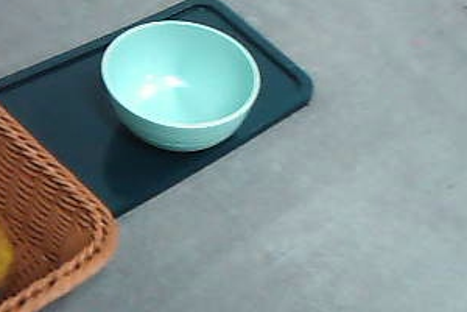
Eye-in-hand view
**Question:** If the brown wicker basket at pixel (50, 183) is the target, which direction of camera turn would correct the aim, right or left?
**Answer:** left

**Question:** Tapping the brown wicker basket at pixel (50, 183) on its left edge sends it which way, toward the centre or away from the centre of the image?
**Answer:** toward the centre

